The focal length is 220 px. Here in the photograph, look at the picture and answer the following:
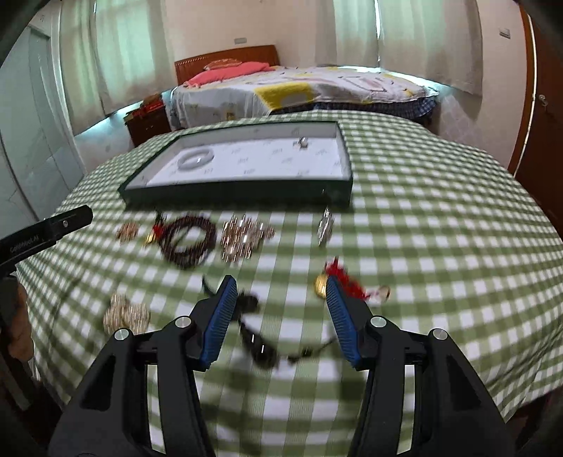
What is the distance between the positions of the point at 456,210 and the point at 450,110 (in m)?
1.57

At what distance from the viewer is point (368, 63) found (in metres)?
1.34

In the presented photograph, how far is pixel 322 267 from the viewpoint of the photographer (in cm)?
17.4

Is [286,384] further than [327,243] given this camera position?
No

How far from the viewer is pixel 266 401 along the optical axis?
0.328 feet

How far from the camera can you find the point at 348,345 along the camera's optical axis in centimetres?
7.2

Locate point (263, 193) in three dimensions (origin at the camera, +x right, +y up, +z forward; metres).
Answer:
(-0.019, 0.036, 0.228)

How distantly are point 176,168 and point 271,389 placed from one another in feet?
1.21

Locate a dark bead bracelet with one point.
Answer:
(188, 240)

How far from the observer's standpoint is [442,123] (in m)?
1.18

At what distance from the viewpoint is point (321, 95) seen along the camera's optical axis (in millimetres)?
687

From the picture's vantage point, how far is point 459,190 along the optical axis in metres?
0.23

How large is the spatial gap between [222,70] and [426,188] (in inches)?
90.08

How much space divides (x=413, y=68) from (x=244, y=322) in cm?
182.1

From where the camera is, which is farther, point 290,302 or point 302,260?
point 302,260

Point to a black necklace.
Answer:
[262,346]

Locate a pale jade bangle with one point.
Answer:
[195,158]

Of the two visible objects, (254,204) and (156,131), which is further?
(156,131)

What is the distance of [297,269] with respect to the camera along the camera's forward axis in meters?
0.17

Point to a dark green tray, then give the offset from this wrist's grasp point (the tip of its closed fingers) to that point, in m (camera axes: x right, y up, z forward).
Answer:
(239, 192), offset (-0.047, 0.074, 0.102)

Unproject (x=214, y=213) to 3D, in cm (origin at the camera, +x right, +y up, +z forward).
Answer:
(-7.6, 1.6, 24.1)
